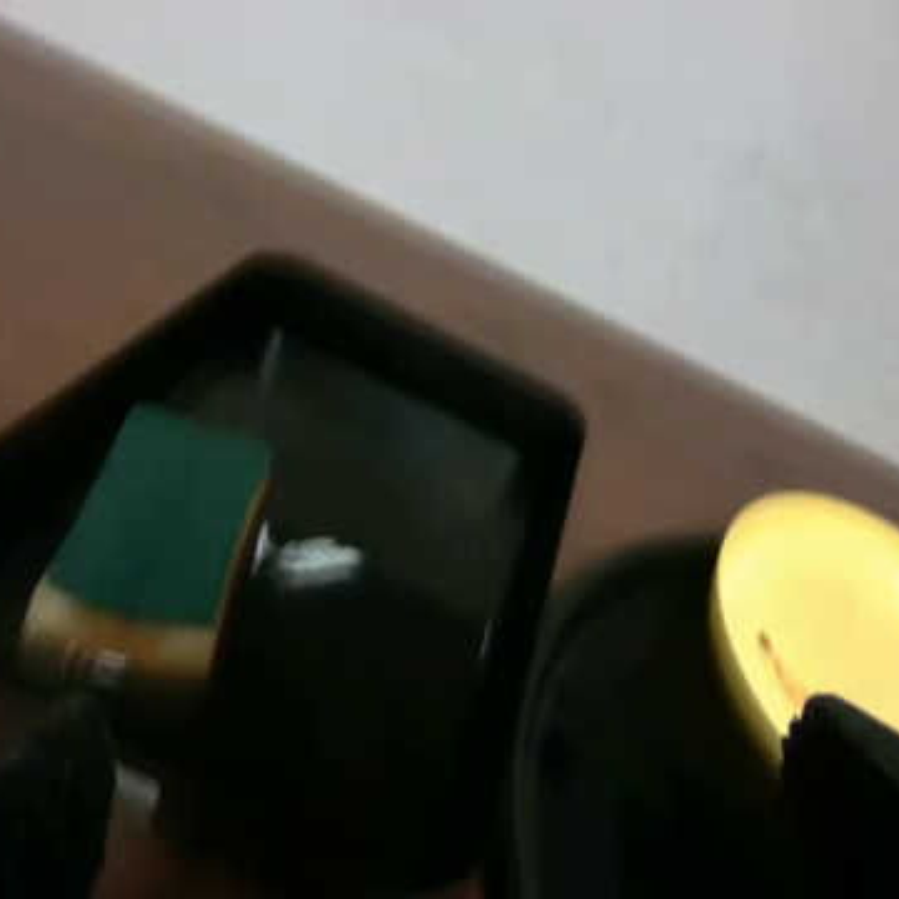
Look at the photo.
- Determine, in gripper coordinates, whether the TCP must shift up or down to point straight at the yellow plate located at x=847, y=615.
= down
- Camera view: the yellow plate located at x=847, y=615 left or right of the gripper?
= right
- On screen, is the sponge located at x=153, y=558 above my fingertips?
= yes
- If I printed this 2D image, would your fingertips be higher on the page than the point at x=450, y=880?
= yes
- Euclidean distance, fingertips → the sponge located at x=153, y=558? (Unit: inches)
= 7.2
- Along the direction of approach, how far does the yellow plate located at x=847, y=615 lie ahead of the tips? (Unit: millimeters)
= 259
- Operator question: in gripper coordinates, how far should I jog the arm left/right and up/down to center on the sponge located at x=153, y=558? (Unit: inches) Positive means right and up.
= [-3.6, -2.7]
